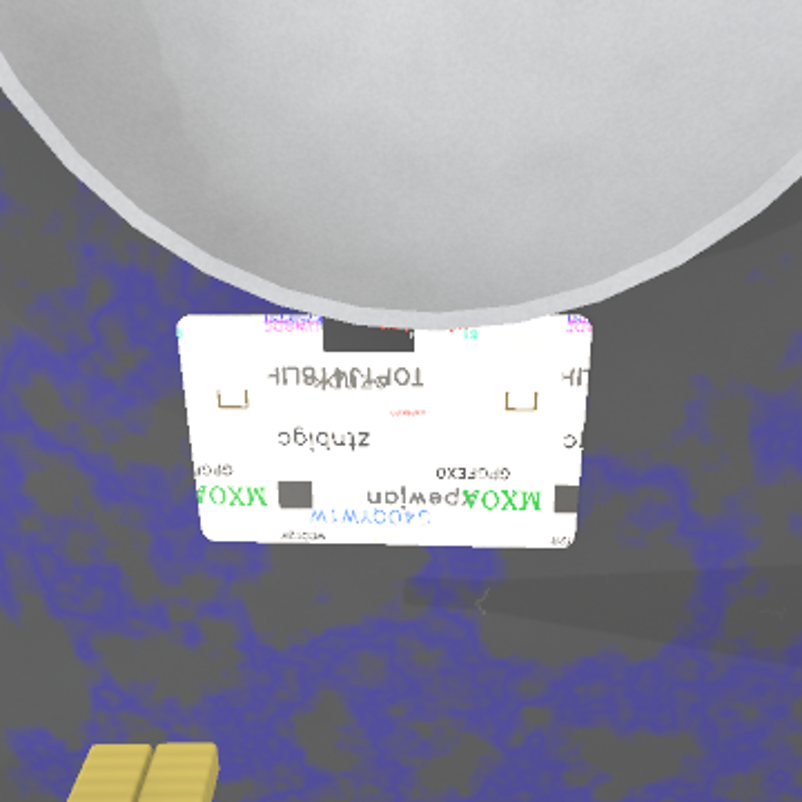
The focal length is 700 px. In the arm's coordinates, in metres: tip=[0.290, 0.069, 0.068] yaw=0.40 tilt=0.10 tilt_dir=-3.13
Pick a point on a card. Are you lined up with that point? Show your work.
Card: at (386, 431)
Where the gripper would land: (236, 586)
Gap right in the picture: about 0.035 m
Gap up in the picture: about 0.043 m
Picture right, in the arm's axes = (cos(yaw), sin(yaw)) = (cos(0.40), sin(0.40)) = (0.921, 0.389)
Picture up, in the arm's axes = (-sin(yaw), cos(yaw)) = (-0.389, 0.921)
Move = gap right * picture right + gap up * picture up = 0.035 * (0.921, 0.389) + 0.043 * (-0.389, 0.921) = (0.016, 0.053) m
Target = tip + move = (0.290, 0.069) + (0.016, 0.053) = (0.306, 0.122) m
Distance to move = sqrt(0.016^2 + 0.053^2) = 0.055 m
Lined up (within 0.02 m)? 0.055 >= 0.02, so no
